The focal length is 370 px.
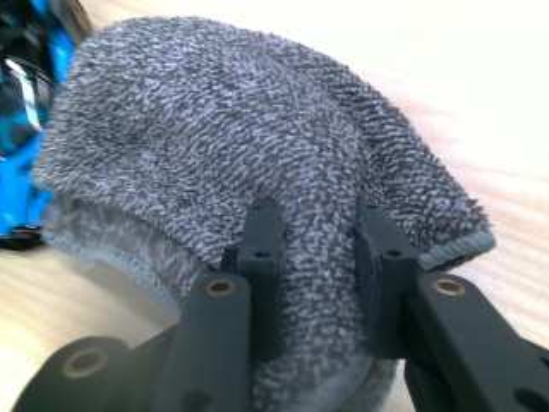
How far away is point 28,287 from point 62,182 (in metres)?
0.074

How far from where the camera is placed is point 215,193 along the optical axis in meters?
0.096

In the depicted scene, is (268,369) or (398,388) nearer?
(268,369)

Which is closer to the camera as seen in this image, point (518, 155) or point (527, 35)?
point (518, 155)

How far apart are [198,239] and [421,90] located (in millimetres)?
136

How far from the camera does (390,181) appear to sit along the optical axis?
100 mm

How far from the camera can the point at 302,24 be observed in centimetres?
19.7

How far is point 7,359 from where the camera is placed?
138mm

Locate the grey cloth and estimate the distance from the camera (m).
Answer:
[259,145], 0.096 m

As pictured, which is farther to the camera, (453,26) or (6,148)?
(453,26)

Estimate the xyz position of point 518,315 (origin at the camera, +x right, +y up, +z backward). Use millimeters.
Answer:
(87, -39, -130)

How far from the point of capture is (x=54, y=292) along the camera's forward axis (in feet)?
0.482

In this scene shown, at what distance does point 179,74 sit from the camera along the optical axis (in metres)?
0.103

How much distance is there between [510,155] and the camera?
0.156 meters

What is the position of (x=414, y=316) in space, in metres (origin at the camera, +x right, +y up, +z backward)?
(0.026, -0.021, -0.069)

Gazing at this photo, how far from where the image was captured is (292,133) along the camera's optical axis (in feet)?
0.318

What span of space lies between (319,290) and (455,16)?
18.2cm

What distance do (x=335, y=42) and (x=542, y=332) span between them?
0.156m
